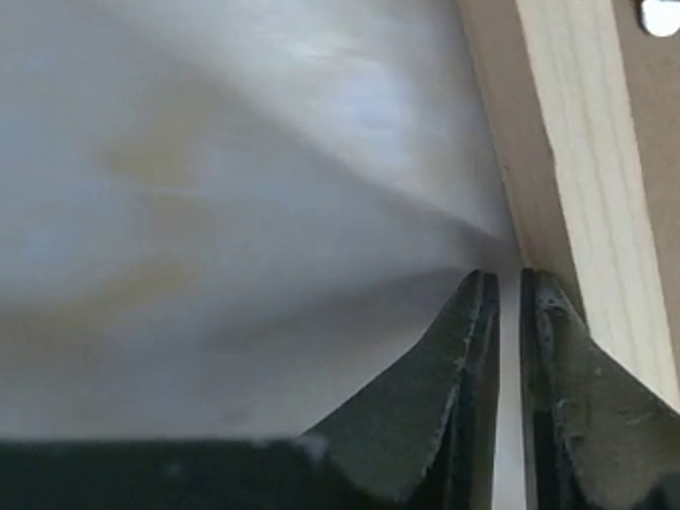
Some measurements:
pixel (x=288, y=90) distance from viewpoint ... 129 mm.
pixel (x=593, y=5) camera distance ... 126 mm.
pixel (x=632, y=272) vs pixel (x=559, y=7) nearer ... Pixel (x=559, y=7).
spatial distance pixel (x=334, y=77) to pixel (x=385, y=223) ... 26 mm.
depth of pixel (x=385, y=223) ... 142 mm.
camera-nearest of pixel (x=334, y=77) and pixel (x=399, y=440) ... Pixel (x=399, y=440).
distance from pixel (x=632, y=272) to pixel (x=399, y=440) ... 77 mm.
